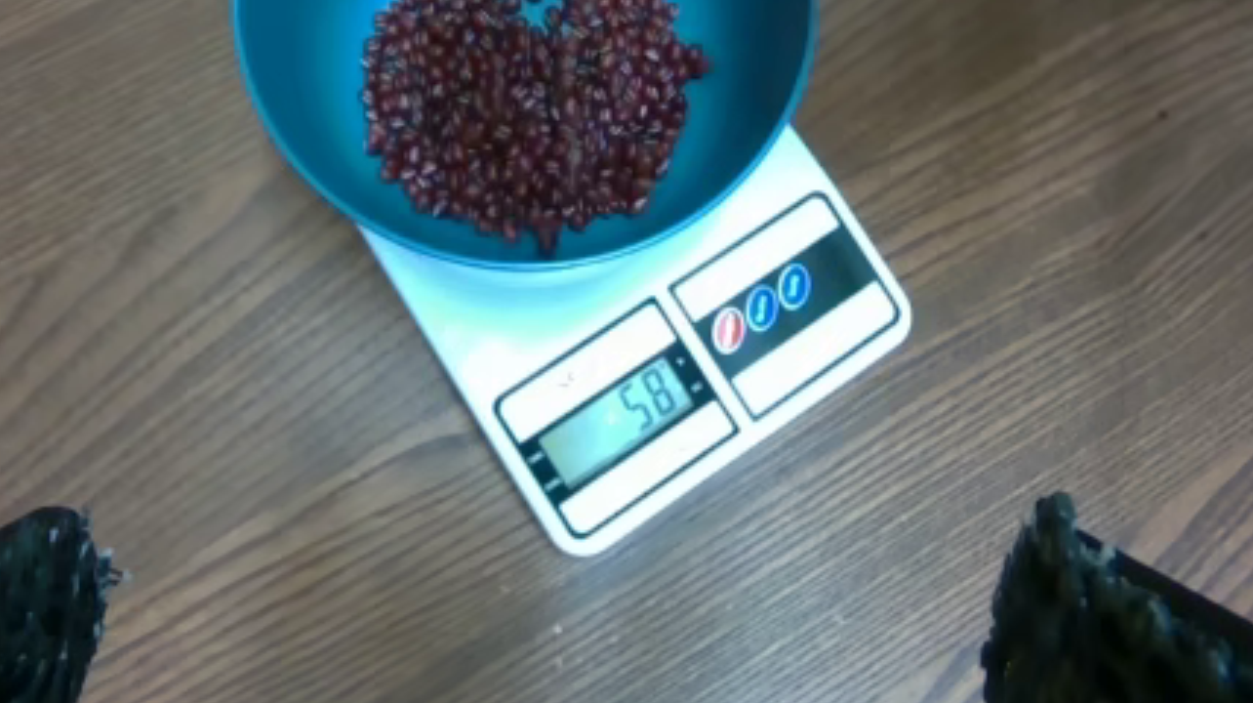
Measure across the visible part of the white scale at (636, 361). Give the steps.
Real span: about 15.2 cm
Edge pixels: (468, 403), (828, 178)
Span in the image = sqrt((828 - 468)^2 + (403 - 178)^2) = 425 px
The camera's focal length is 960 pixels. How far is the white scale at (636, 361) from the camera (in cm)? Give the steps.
Distance from the camera = focal length * real span / span in the image = 960 * 15.2 / 425 = 34.3 cm
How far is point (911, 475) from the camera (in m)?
0.343
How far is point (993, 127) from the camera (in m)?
0.379
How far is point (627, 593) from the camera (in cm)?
32.9
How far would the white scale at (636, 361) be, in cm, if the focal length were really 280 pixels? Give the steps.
Distance from the camera = focal length * real span / span in the image = 280 * 15.2 / 425 = 10.0 cm
